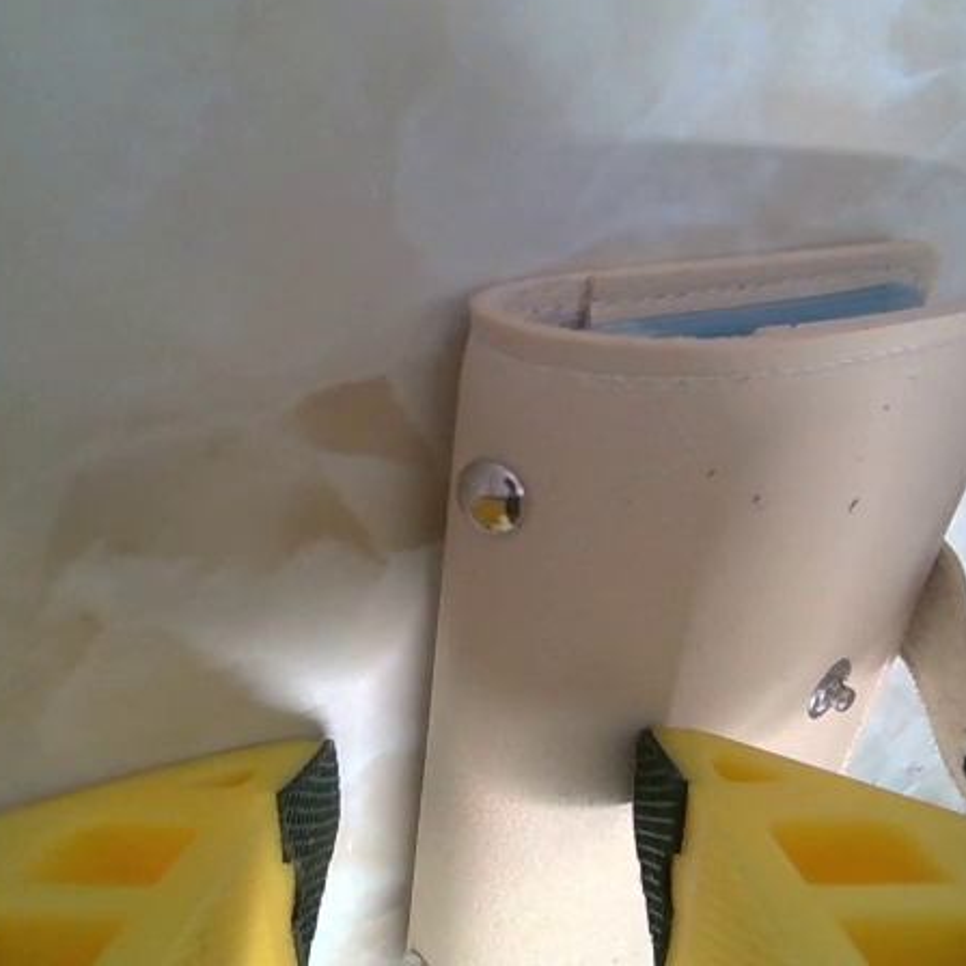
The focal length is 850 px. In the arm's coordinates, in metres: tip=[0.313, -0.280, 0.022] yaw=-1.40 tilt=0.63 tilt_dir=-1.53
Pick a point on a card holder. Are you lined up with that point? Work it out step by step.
Card holder: pixel (706, 581)
Spot straight below the gripper: (482, 765)
Offset right in the image ≈ 0.018 m
Offset up in the image ≈ 0.025 m
Image right, in the arm's axes = (cos(yaw), sin(yaw)) = (cos(-1.40), sin(-1.40)) = (0.170, -0.985)
Image up, in the arm's axes = (-sin(yaw), cos(yaw)) = (0.985, 0.170)
Move = offset right * image right + offset up * image up = 0.018 * (0.170, -0.985) + 0.025 * (0.985, 0.170) = (0.028, -0.013) m
Target = tip + move = (0.313, -0.280) + (0.028, -0.013) = (0.341, -0.293) m
Length of the move = sqrt(0.028^2 + (-0.013)^2) = 0.031 m
Lined up (within 0.02 m)? 0.031 >= 0.02, so no
